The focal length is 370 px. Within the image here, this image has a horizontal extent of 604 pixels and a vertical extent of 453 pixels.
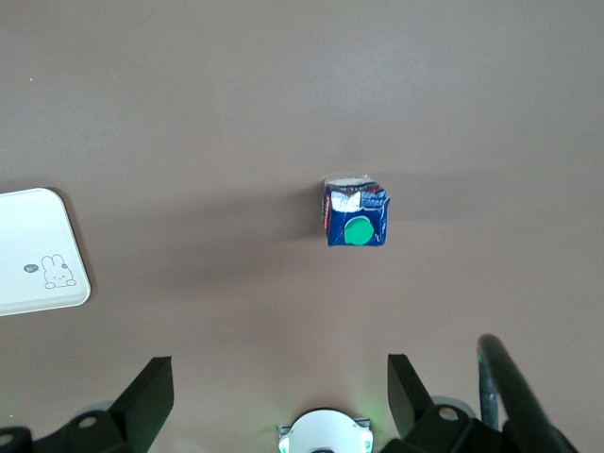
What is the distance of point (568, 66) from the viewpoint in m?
0.54

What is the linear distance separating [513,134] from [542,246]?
19.9 centimetres

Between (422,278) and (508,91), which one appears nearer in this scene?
(508,91)

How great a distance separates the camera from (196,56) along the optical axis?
1.831 feet

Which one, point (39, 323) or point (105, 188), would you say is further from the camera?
point (39, 323)

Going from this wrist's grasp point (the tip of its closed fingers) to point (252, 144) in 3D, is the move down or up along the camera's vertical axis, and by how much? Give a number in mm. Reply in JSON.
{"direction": "up", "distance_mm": 194}

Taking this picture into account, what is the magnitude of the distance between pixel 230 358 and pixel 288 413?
6.52 inches

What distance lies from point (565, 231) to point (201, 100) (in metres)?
0.64

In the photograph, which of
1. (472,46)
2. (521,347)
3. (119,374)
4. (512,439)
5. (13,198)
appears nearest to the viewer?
(512,439)

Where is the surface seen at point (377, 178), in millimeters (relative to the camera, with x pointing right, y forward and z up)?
(119, 597, 80)

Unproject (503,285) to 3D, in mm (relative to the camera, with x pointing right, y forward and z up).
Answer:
(349, 636, -101)

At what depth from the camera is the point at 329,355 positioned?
0.68m

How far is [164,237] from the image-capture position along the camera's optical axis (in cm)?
63.5

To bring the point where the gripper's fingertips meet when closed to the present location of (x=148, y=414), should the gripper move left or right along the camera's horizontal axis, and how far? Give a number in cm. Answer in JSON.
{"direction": "left", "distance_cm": 4.3}

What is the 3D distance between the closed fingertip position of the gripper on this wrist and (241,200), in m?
0.47

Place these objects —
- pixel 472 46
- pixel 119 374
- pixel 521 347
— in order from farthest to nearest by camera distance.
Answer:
pixel 119 374 > pixel 521 347 > pixel 472 46

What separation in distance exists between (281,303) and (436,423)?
0.57m

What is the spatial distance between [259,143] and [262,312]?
300mm

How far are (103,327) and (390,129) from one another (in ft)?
2.06

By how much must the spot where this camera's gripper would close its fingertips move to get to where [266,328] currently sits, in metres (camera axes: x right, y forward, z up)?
(-0.059, 0.511, -0.127)

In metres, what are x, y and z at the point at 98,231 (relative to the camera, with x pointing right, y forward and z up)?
(-0.361, 0.637, -0.006)

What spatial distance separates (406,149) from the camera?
1.911ft

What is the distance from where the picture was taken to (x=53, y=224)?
632 millimetres

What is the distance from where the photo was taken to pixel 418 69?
1.808 ft

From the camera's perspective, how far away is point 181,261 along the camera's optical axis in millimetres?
646

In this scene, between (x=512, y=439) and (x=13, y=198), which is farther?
(x=13, y=198)

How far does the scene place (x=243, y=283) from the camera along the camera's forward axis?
65.2 cm
